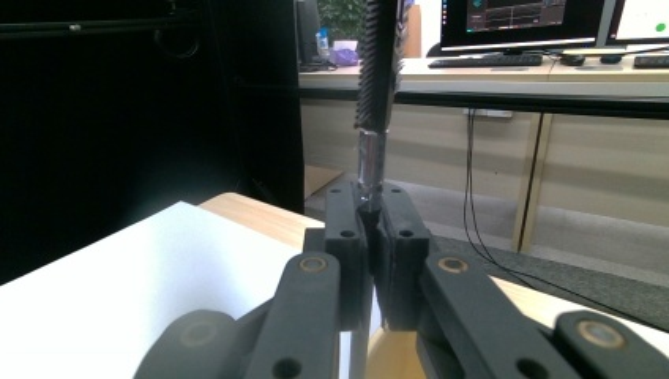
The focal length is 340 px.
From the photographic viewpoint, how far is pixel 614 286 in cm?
126.9

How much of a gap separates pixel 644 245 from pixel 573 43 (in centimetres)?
83.5

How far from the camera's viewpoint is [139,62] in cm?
128.5

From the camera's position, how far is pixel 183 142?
4.861 feet

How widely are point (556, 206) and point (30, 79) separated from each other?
1827 millimetres

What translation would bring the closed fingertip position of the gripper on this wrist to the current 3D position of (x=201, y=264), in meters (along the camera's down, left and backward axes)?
(0.097, 0.190, -0.355)

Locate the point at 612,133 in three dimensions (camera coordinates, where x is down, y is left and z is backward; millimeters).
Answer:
(-180, -910, -1109)

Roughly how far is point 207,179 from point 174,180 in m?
0.17

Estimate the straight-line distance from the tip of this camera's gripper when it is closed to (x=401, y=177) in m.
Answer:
1.54

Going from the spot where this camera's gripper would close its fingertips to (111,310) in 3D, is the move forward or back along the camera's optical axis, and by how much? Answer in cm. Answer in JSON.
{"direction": "forward", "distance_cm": 29.0}

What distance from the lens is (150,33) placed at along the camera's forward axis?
1304mm

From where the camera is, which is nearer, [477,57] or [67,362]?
[67,362]

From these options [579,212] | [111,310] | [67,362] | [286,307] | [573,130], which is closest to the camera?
[286,307]

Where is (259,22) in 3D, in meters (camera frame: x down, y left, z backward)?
(-0.645, 0.289, -1.329)

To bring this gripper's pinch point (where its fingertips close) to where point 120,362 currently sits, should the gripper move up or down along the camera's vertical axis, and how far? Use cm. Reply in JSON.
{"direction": "down", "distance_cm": 16.5}

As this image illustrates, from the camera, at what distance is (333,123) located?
5.670 ft

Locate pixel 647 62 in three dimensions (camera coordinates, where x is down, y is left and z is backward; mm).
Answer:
(-410, -1019, -1109)

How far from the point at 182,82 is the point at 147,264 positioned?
1171mm

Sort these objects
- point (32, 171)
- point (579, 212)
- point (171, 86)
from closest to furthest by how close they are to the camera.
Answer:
point (32, 171) → point (579, 212) → point (171, 86)

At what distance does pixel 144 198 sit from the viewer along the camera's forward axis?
137.1cm

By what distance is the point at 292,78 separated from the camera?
1338 millimetres

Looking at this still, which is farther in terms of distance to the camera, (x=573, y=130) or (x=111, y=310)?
(x=573, y=130)

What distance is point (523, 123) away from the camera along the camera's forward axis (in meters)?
1.24

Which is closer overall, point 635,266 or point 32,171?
point 32,171

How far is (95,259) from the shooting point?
0.51 metres

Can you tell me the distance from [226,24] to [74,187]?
2.792ft

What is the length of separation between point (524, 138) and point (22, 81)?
1651 millimetres
